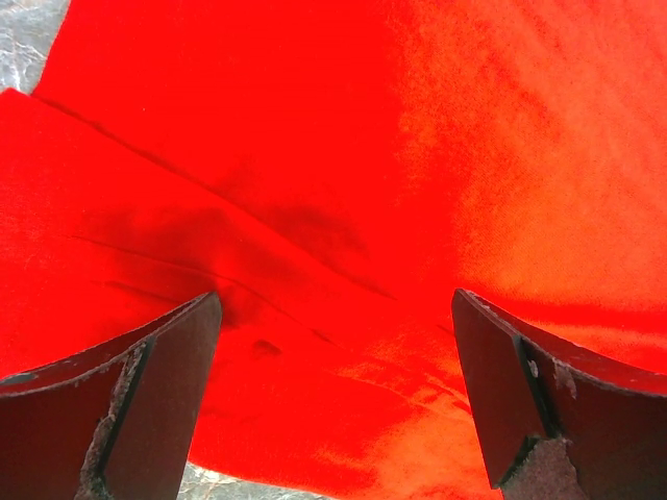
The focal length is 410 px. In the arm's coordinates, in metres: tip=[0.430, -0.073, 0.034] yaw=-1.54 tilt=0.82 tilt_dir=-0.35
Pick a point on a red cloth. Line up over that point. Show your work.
Red cloth: pixel (331, 164)
Going straight down, the gripper lands at: (316, 290)
Offset right in the image ≈ 0.007 m
Offset up in the image ≈ 0.051 m
Image right, in the arm's axes = (cos(yaw), sin(yaw)) = (cos(-1.54), sin(-1.54)) = (0.031, -1.000)
Image up, in the arm's axes = (-sin(yaw), cos(yaw)) = (1.000, 0.031)
Move = offset right · image right + offset up · image up = 0.007 · (0.031, -1.000) + 0.051 · (1.000, 0.031) = (0.051, -0.005) m
Target = tip + move = (0.430, -0.073) + (0.051, -0.005) = (0.481, -0.078) m
Length of the move = √(0.051² + (-0.005)²) = 0.051 m
Lined up before the move (within 0.02 m)? 0.051 ≥ 0.02, so no
